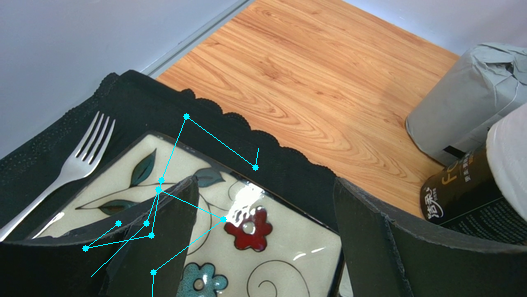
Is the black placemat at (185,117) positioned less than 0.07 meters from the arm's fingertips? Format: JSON {"answer": false}
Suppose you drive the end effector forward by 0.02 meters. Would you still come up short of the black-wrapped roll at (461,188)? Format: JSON {"answer": true}
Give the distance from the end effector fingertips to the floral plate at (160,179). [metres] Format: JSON {"answer_m": 0.127}
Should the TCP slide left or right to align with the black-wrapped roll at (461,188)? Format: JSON {"answer": "right"}
